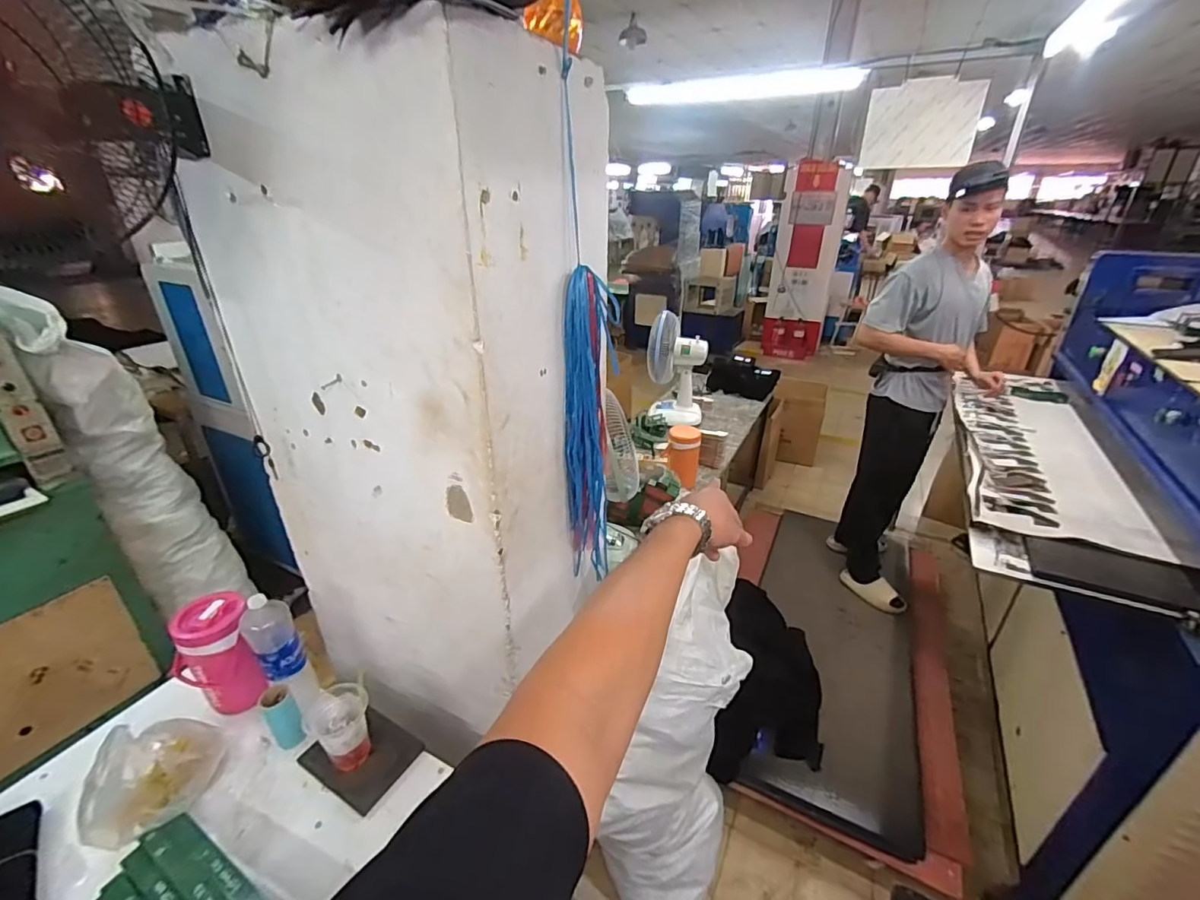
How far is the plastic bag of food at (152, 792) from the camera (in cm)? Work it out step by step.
Edge pixels: (77, 819), (224, 734)
Actual size ≈ 31.6 cm
Size in the image = √((224 - 77)² + (819 - 734)²) = 170 px
Focal length ≈ 510 px
Depth = focal length · actual size / size in the image = 510 · 31.6 / 170 = 94.8 cm
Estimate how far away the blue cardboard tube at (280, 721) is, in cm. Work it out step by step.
Edge pixels: (268, 688), (298, 747)
Actual size ≈ 13.7 cm
Size in the image = √((298 - 268)² + (747 - 688)²) = 66 px
Depth = focal length · actual size / size in the image = 510 · 13.7 / 66 = 105.9 cm
